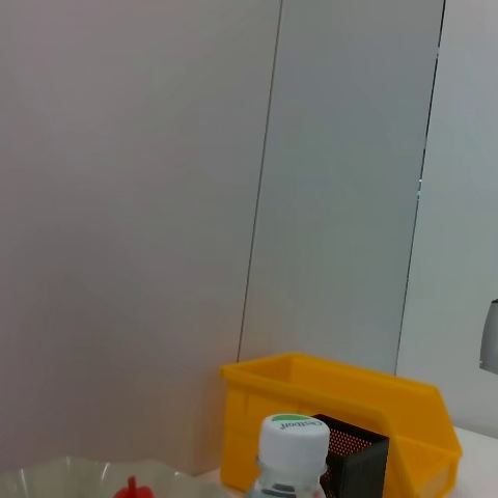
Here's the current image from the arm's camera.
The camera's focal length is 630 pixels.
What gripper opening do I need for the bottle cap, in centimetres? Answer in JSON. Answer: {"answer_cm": 3.0}
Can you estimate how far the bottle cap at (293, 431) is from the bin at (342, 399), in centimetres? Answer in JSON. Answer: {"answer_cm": 29.1}
